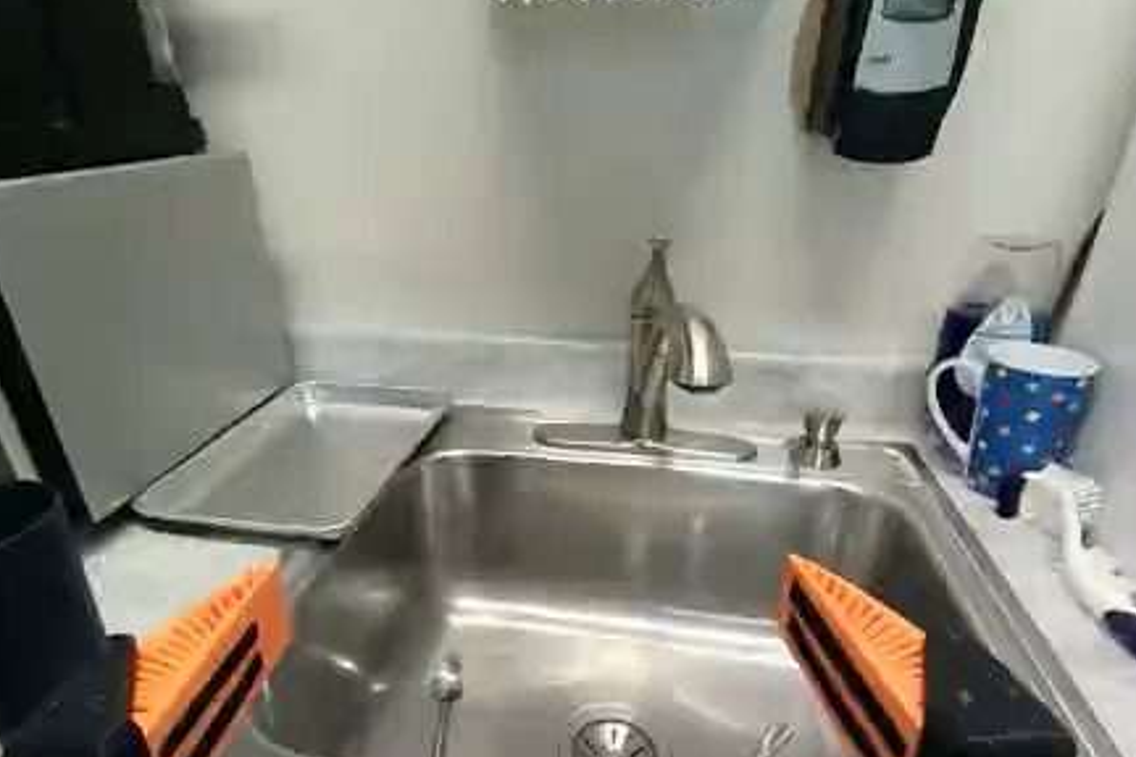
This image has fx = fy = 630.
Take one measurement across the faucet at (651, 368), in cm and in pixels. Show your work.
Real size: about 23.1 cm
Edge pixels: (646, 448), (660, 238)
Apparent size = sqrt((660 - 646)^2 + (448 - 238)^2) = 210 px
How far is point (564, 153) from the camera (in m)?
0.72
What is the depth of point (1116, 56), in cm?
57.2
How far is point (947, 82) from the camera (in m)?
0.55
